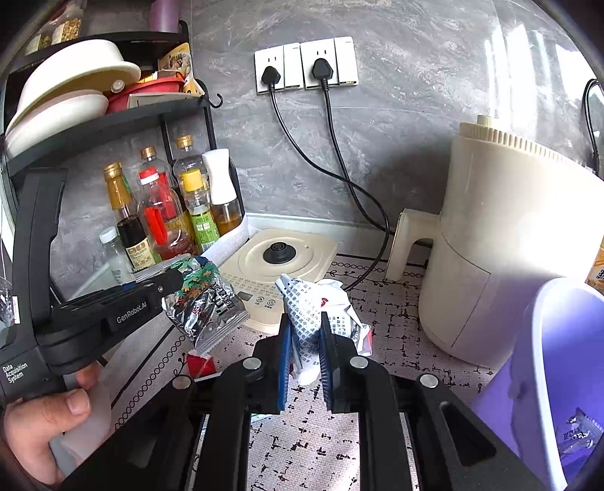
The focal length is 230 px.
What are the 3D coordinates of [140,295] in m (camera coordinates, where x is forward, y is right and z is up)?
(0.096, -0.082, -0.019)

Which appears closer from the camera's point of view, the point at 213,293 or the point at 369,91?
the point at 213,293

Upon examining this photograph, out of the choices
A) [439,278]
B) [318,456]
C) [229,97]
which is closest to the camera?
[318,456]

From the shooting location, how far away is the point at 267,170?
0.426m

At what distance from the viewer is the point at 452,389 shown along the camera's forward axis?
19.5 centimetres

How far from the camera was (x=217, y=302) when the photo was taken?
0.595ft

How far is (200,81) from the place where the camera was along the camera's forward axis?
327mm

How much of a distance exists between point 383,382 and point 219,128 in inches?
19.60

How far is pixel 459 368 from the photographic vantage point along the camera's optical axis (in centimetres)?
21.4

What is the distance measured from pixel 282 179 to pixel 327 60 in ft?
0.786

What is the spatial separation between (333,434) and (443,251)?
0.720 ft

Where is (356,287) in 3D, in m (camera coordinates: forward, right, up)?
(0.356, 0.085, -0.045)

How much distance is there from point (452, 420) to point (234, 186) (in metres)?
0.464

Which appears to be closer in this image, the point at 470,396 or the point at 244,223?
the point at 470,396

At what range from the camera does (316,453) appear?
0.541ft

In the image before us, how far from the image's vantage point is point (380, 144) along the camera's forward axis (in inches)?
12.81

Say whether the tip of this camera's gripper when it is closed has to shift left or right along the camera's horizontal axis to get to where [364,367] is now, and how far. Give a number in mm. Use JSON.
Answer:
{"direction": "right", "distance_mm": 20}

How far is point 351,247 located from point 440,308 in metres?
0.229

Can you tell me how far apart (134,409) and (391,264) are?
407 mm

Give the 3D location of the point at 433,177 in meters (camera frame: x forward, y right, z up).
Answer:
(0.319, 0.216, 0.133)

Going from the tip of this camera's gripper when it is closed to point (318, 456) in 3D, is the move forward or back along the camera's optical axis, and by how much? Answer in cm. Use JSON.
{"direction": "forward", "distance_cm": 3.3}

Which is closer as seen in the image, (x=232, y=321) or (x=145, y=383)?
(x=232, y=321)

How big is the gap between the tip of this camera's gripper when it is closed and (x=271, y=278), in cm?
22.5

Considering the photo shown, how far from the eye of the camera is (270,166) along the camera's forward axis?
419 mm

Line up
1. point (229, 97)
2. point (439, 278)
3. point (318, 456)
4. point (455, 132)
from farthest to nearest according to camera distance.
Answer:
1. point (229, 97)
2. point (455, 132)
3. point (439, 278)
4. point (318, 456)

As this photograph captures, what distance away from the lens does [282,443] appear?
0.576 feet

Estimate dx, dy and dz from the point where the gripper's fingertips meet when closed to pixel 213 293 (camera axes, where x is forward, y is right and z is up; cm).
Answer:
(5.5, -7.5, 0.7)
